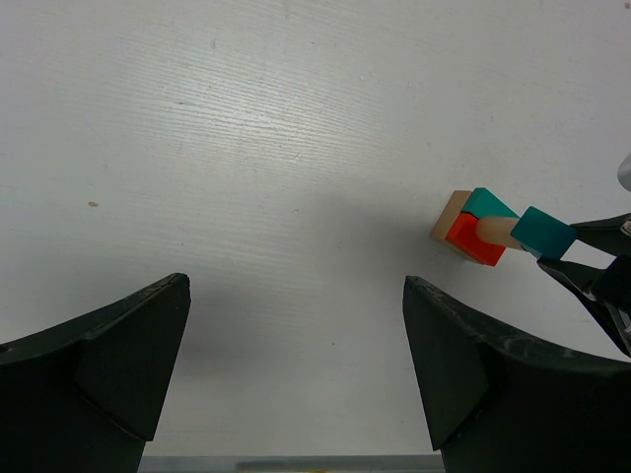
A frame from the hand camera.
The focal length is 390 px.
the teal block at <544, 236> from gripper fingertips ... 8.0 inches
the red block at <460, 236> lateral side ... Right
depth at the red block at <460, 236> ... 13.0 inches
